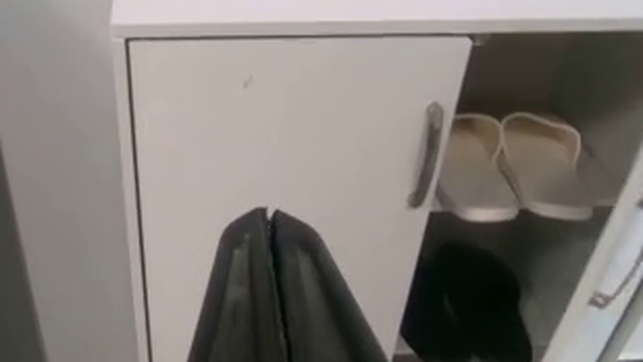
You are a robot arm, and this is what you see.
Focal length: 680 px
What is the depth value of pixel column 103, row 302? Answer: 926 mm
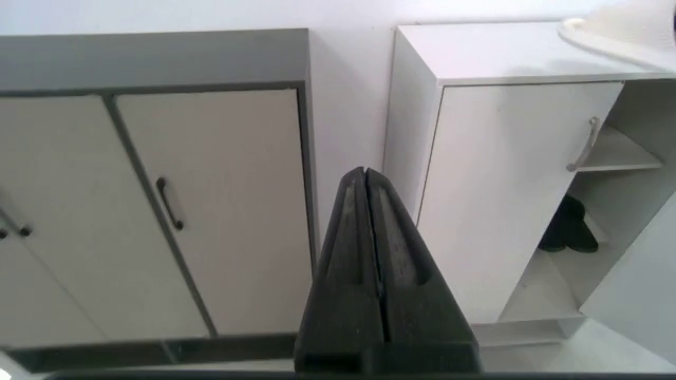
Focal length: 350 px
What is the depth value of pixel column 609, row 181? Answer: 748 mm
